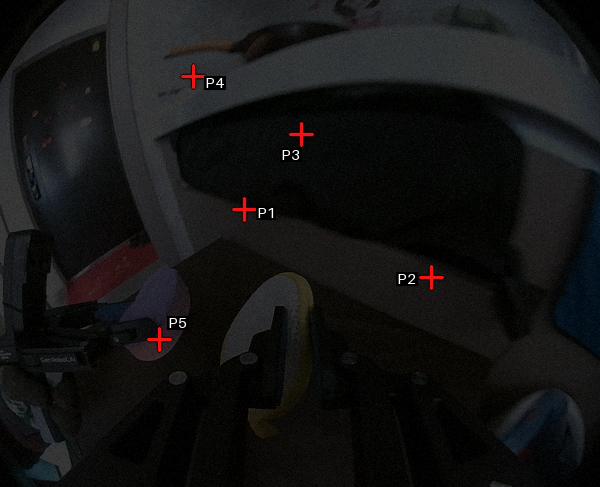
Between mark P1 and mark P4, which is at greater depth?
Mark P4 sits farther back.
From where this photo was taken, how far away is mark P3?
Close to 24.5 cm.
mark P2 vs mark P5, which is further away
I think mark P2.
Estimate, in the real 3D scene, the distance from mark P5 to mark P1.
I'd say 32.4 cm.
